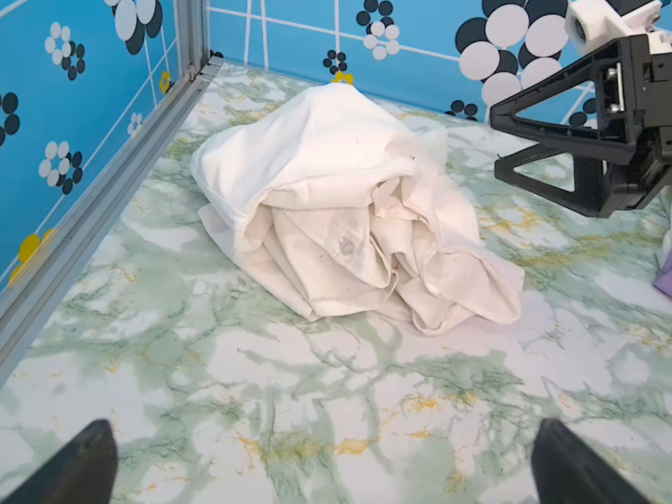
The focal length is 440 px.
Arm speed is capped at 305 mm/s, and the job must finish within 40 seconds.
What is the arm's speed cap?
305 mm/s
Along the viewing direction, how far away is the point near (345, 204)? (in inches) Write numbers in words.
Fourteen inches
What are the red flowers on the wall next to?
The wall's flower shapes aren't red; they are mostly black and white, with some yellow.
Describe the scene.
A crumpled white fabric item lies on a green and white marble-patterned surface. Blue panels with flower-like dot designs stand behind it and to the left, joined by a grey metal frame. A black robot gripper reaches in from the right.
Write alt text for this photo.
Crumpled white fabric on a marbled surface beside blue patterned panels, with a black robotic gripper at the right.
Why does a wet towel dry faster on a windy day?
Wind carries away the moist air near the towel, so water evaporates faster.
